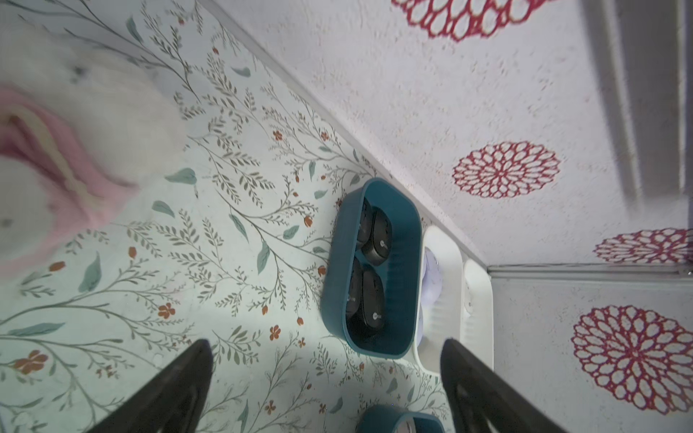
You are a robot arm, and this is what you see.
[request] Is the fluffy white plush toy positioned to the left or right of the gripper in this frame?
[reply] Left.
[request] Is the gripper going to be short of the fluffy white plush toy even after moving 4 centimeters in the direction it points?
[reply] Yes.
